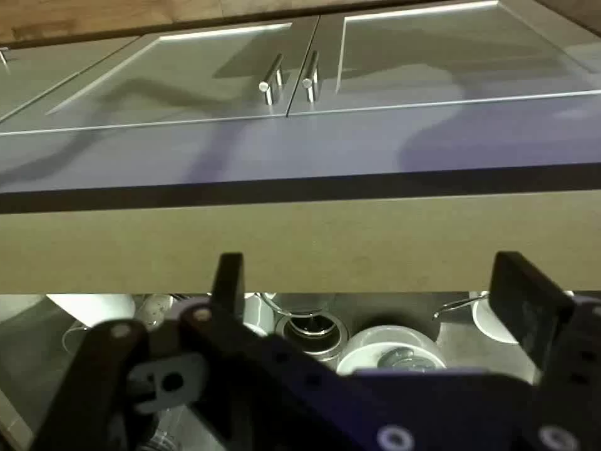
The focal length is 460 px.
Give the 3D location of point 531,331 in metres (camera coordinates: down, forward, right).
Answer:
(0.031, 0.138, 0.068)

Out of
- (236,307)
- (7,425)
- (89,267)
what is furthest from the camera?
(7,425)

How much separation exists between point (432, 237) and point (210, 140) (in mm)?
265

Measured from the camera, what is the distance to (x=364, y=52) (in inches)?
28.50

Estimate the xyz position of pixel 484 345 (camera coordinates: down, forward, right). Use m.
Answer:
(0.181, 0.702, 0.277)

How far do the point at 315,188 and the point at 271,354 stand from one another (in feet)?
0.984

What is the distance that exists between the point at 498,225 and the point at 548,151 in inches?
3.56

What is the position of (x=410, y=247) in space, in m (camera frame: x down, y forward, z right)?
(0.018, 0.384, 0.091)

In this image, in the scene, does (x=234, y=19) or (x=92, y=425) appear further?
(x=234, y=19)

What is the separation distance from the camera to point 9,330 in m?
0.560

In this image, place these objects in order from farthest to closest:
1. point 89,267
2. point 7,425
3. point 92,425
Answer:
point 7,425 > point 89,267 > point 92,425

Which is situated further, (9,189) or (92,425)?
(9,189)

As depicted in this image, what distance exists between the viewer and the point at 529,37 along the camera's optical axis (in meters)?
0.690

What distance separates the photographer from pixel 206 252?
15.97 inches

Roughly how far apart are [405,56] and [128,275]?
1.644ft

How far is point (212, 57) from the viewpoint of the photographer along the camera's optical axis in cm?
80.6

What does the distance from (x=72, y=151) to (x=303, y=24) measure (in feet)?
1.930

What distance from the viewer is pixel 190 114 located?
0.582 metres

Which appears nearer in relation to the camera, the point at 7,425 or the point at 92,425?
the point at 92,425

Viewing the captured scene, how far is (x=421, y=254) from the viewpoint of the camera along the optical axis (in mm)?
386

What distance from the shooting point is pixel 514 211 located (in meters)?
0.357

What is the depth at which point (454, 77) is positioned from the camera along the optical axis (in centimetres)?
58.2

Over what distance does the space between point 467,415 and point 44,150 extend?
1.911ft
